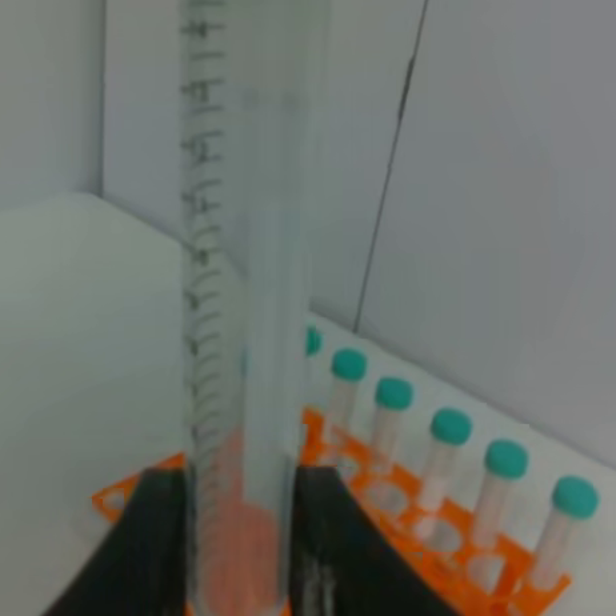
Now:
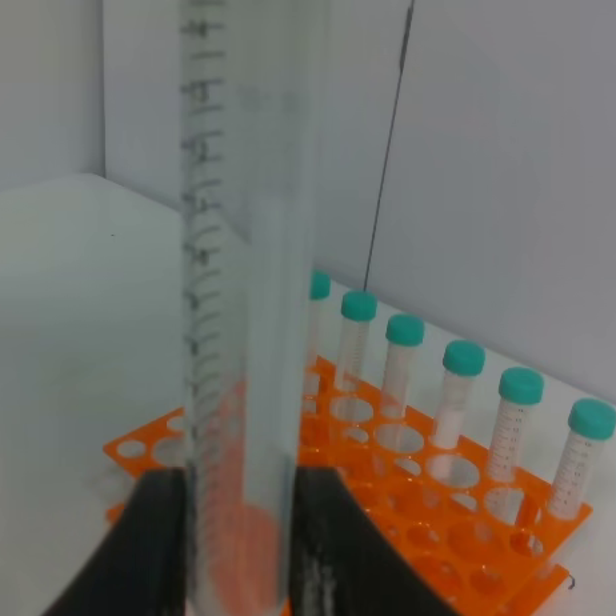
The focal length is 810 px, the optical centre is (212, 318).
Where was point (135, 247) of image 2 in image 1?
[128, 274]
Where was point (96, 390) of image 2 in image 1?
[84, 426]
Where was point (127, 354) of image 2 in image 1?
[116, 388]
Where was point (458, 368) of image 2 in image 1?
[444, 436]
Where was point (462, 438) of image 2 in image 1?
[446, 500]
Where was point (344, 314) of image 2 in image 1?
[334, 371]
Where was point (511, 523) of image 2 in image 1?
[490, 591]
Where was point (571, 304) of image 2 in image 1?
[558, 360]
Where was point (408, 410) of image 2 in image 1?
[395, 468]
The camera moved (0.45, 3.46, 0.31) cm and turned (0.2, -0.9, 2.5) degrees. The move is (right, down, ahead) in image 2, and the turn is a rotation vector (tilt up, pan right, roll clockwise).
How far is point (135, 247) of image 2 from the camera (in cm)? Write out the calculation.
In image 1: (128, 274)
Lens distortion: small
Without the rotation = (128, 274) rotated by (-0.2, 0.9, -2.5) degrees = (139, 280)
Disparity in y = 280 - 247 = 33 px
Pixels from centre = 280 - 318 = -38 px
Depth = (focal length * move down - pixels from centre * move ahead) / disparity = (810 * 3.46 - (-38) * 0.31) / 33 = (2802.6 - (-11.78)) / 33 = 2814.38 / 33 = 85.3 cm
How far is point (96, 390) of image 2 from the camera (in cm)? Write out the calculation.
In image 1: (84, 426)
Lens distortion: small
Without the rotation = (84, 426) rotated by (-0.2, 0.9, -2.5) degrees = (102, 434)
Disparity in y = 434 - 390 = 44 px
Pixels from centre = 434 - 318 = 116 px
Depth = (focal length * move down - pixels from centre * move ahead) / disparity = (810 * 3.46 - 116 * 0.31) / 44 = (2802.6 - 35.96) / 44 = 2766.64 / 44 = 62.9 cm
